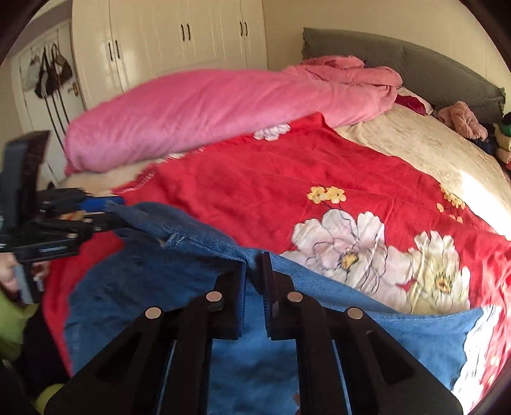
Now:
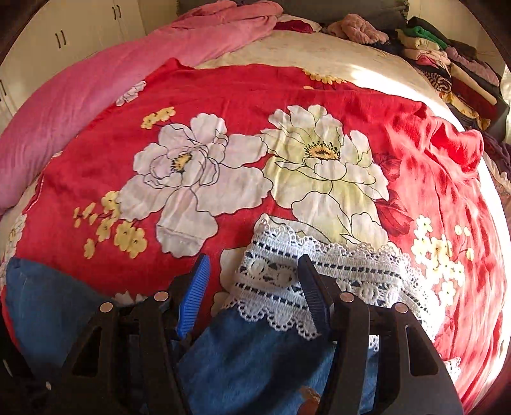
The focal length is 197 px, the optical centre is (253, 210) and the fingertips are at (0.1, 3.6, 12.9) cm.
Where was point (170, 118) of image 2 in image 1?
[340, 203]
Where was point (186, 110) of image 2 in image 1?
[352, 198]
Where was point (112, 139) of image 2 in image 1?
[265, 189]
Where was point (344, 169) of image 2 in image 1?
[451, 305]
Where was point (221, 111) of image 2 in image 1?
[384, 217]
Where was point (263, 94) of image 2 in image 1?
[416, 210]
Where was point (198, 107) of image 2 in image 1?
[365, 203]
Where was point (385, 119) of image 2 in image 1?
[484, 257]
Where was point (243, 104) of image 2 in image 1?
[401, 216]
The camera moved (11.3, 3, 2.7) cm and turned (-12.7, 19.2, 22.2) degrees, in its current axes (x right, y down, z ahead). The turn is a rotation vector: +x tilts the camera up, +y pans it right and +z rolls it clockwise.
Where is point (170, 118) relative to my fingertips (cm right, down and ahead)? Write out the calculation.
In image 1: (340, 203)
Lens distortion: too large to triangulate
Estimated depth ≈ 21.2 cm
Right of the camera ≈ -10.4 cm
Down from the camera ≈ -11.5 cm
Offset = (right, down, depth) - fingertips = (-10.4, -11.5, 21.2) - (0.1, 3.6, 12.9) = (-10.5, -15.1, 8.3) cm
Would closing now pinch that exact spot? no
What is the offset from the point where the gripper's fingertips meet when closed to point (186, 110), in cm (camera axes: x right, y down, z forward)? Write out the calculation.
In image 1: (352, 198)
Lens distortion: too large to triangulate
Estimated depth ≈ 21.7 cm
Right of the camera ≈ -8.6 cm
Down from the camera ≈ -12.8 cm
Offset = (right, down, depth) - fingertips = (-8.6, -12.8, 21.7) - (0.1, 3.6, 12.9) = (-8.7, -16.4, 8.8) cm
Would closing now pinch that exact spot? no
